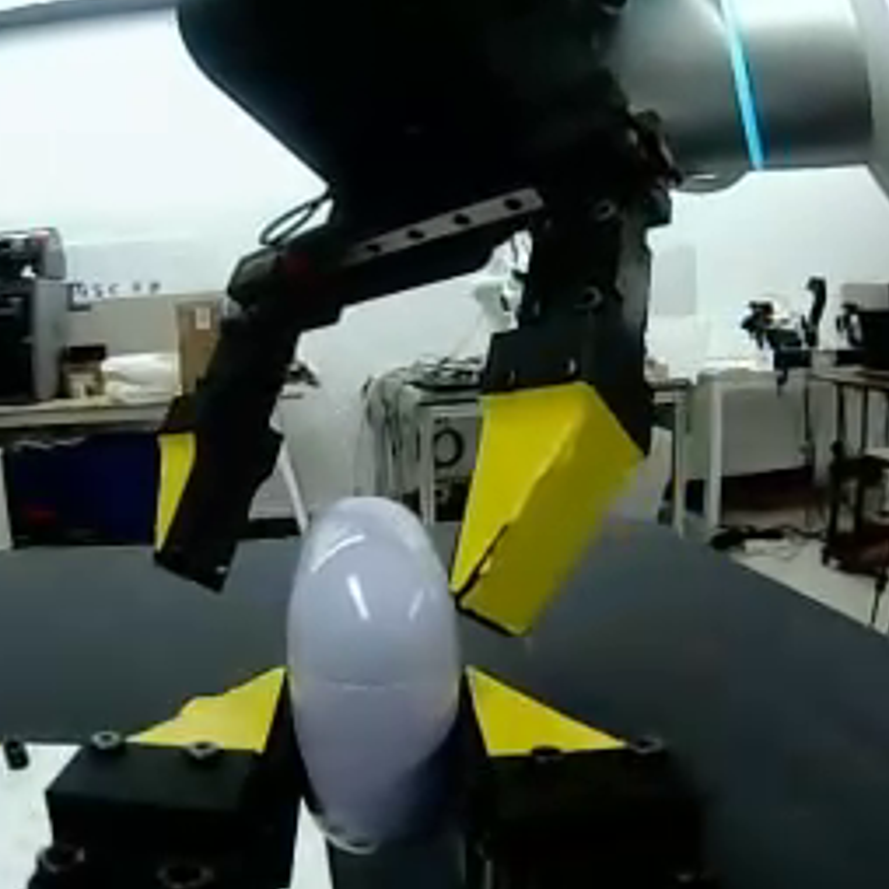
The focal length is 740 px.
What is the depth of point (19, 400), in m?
2.491
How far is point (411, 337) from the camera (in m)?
3.112
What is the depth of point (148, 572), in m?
0.598
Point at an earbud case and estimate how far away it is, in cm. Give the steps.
Location: (372, 645)
Edge pixels: (288, 673), (460, 673)
Span in the image = 460 - 288 = 172 px
Physical span: about 2.4 cm
Distance = focal length * physical span / span in the image = 740 * 2.4 / 172 = 10.3 cm
